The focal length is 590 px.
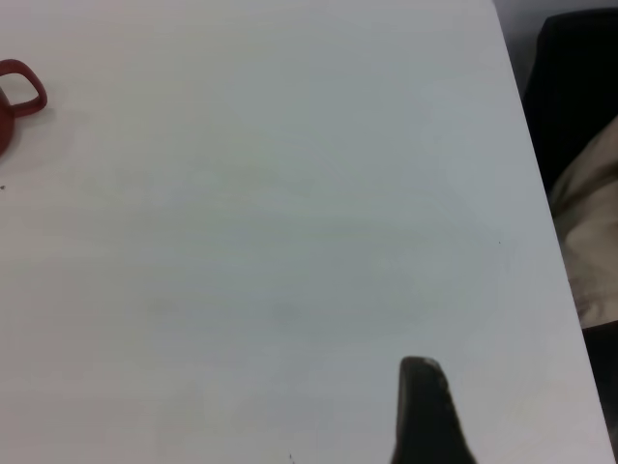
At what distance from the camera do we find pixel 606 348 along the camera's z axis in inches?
25.48

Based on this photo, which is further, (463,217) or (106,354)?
(463,217)

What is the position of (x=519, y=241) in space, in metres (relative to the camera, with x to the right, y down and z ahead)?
(0.188, 0.008, 0.529)

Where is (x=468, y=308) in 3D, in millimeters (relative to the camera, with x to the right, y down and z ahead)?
(132, 64, 490)

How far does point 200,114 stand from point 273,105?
2.84 inches

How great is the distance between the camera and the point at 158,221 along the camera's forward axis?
1.670 ft

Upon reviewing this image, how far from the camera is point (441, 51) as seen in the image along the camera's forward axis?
2.128 feet

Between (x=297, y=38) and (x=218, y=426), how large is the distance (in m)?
0.416

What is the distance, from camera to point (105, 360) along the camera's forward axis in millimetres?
443

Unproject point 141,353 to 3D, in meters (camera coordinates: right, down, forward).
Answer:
(-0.127, 0.092, 0.448)

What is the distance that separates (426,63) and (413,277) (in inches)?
10.33

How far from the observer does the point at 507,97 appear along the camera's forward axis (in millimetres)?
621

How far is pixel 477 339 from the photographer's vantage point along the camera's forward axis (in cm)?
47.6

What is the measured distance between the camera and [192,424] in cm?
42.3

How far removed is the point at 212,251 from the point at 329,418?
6.59 inches

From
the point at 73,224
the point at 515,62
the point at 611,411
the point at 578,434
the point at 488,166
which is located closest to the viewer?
the point at 578,434

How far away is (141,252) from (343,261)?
0.559 ft

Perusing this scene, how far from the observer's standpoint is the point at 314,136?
573 millimetres

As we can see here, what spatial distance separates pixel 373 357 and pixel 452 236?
13.8cm

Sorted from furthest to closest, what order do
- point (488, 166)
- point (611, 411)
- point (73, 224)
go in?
point (611, 411) > point (488, 166) > point (73, 224)

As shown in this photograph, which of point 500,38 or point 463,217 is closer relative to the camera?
point 463,217

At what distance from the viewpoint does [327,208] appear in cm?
53.1

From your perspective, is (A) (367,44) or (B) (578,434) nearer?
(B) (578,434)
